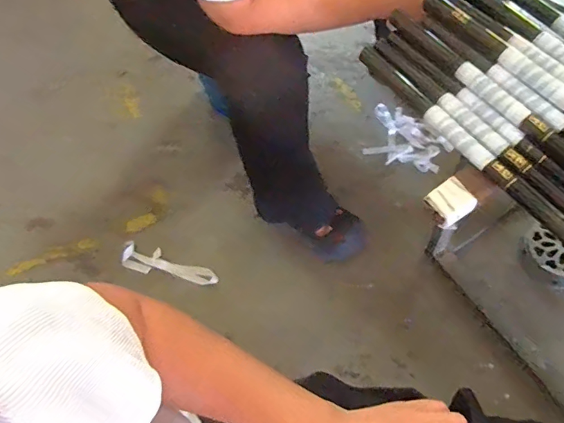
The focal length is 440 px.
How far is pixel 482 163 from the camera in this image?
42.4 cm

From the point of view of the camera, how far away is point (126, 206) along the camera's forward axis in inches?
42.82

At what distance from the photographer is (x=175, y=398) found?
374mm

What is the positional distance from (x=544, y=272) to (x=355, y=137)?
51.6 centimetres

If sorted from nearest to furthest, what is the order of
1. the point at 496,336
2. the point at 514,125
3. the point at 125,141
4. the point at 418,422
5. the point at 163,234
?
the point at 418,422
the point at 514,125
the point at 496,336
the point at 163,234
the point at 125,141

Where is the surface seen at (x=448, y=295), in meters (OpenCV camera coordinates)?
(0.332, 0.167, 0.857)

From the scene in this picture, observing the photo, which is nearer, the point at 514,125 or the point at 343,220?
the point at 514,125

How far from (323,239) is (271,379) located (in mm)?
519

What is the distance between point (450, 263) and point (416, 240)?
0.262 feet

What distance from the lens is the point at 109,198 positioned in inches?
43.44

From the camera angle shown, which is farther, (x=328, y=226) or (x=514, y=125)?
(x=328, y=226)

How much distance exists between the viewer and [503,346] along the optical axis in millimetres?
802

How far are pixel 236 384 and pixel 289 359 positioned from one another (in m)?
0.48

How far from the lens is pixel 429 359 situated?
829mm

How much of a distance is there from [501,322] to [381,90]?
2.068ft

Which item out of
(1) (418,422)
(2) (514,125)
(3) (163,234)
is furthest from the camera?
(3) (163,234)

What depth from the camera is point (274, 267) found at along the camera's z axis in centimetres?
90.9

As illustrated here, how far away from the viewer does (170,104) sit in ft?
3.78

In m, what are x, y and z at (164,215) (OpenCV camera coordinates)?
(-0.271, 0.010, 1.066)

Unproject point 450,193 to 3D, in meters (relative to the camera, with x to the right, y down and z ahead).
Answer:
(0.168, -0.018, 0.428)

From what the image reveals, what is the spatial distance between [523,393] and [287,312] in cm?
45.0

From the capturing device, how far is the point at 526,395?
2.446 feet

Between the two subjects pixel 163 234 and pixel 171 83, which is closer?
pixel 163 234
